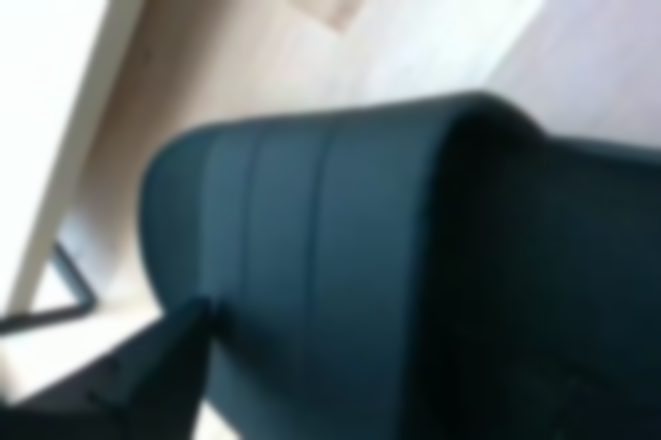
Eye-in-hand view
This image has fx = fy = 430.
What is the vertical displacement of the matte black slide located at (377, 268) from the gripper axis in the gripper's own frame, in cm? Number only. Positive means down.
-2.5
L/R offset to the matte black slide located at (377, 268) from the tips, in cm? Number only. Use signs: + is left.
-0.9
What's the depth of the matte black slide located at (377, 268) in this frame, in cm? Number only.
7.7
